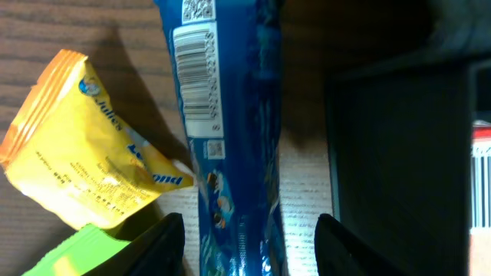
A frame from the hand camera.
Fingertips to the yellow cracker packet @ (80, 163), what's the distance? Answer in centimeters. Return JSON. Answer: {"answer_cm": 6.7}
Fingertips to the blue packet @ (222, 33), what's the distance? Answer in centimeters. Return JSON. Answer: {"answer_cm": 6.9}
